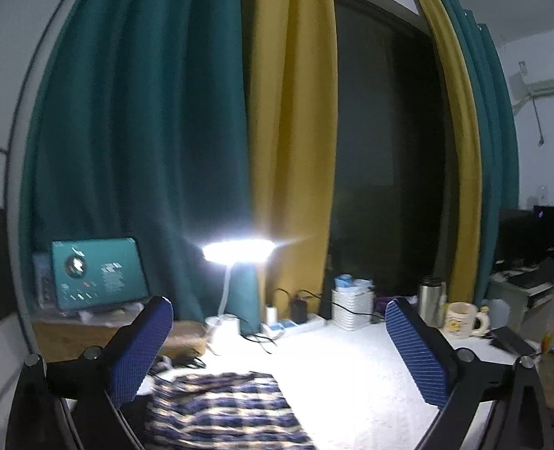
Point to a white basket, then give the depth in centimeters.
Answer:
[349,317], 70.5 centimeters

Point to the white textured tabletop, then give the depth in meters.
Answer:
[364,387], 0.425 meters

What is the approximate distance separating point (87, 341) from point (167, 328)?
0.511 metres

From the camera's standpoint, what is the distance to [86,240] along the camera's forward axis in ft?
1.613

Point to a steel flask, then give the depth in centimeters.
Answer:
[430,301], 60.9 centimeters

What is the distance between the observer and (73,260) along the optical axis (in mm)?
443

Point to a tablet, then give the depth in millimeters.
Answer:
[96,278], 466 millimeters

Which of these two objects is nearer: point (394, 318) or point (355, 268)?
point (394, 318)

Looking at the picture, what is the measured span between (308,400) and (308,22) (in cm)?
97.2

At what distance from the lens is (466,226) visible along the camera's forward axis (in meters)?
0.806

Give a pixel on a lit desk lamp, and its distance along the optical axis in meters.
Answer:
(238, 249), 0.531 meters

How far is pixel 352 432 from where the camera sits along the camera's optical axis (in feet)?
0.994

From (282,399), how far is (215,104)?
63.6 cm

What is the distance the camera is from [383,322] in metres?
0.728

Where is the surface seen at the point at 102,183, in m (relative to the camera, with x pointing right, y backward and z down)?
(-0.468, -0.560, -0.113)

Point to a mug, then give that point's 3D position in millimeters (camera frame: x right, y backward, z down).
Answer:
(461, 319), at (508, -528, 262)

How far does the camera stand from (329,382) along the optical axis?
0.460m

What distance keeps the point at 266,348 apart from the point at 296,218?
36.7 centimetres

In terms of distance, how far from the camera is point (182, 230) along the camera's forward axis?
1.990ft

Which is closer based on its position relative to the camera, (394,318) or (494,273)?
(394,318)

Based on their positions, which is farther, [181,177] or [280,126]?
[280,126]

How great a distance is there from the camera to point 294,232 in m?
0.709

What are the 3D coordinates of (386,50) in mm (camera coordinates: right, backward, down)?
(488, -863, -790)
